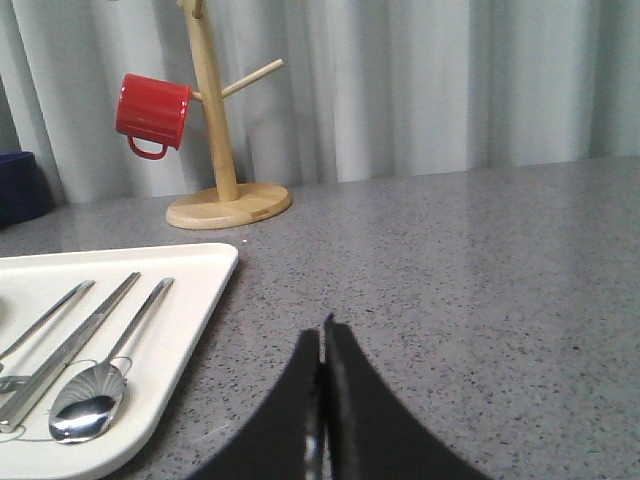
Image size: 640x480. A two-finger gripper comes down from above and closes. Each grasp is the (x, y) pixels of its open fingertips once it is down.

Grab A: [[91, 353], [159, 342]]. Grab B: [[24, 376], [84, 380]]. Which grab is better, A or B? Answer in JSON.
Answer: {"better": "A", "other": "misses"}

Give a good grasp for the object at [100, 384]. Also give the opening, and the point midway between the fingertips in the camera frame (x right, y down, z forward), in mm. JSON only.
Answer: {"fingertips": [[107, 347], [147, 343]], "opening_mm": 27, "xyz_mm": [-124, 76, 324]}

